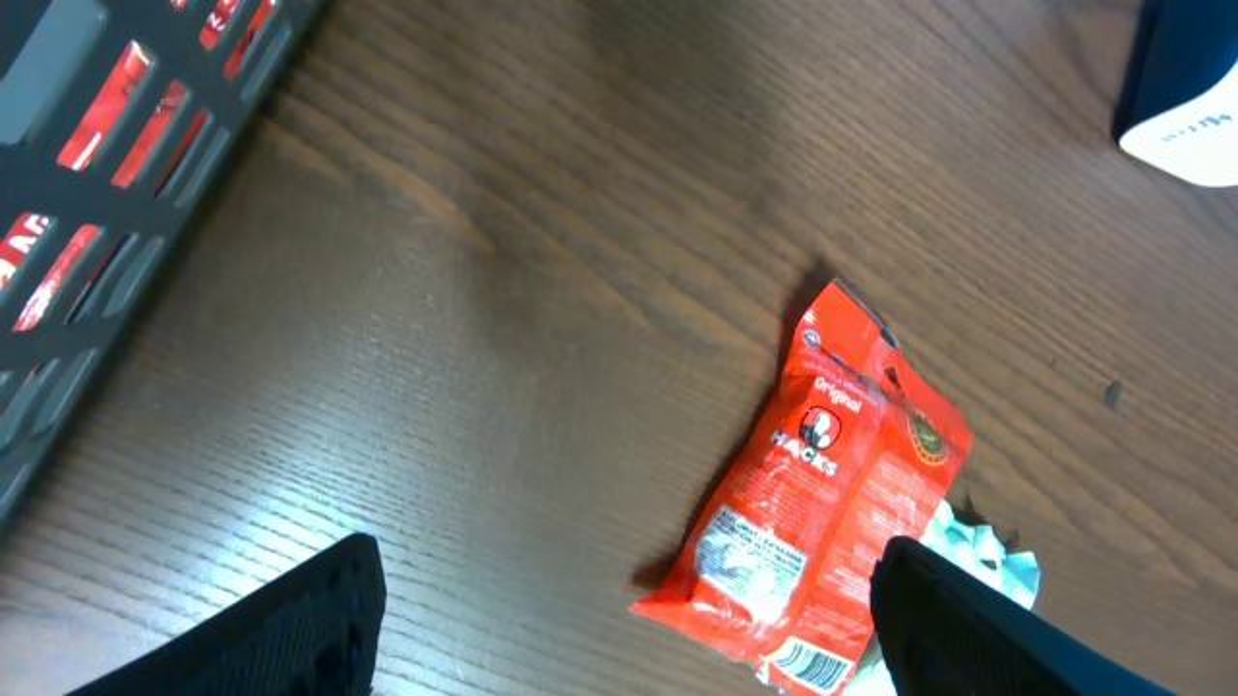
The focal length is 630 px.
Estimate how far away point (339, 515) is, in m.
0.24
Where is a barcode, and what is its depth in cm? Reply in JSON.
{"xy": [805, 664], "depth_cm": 26.9}
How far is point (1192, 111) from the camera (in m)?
0.30
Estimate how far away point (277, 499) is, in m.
0.24
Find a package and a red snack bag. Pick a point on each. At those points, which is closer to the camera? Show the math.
Package: at (126, 76), depth ~ 11.4 cm
Red snack bag: at (848, 463), depth ~ 26.3 cm
Comparison: 11.4 < 26.3
Answer: package
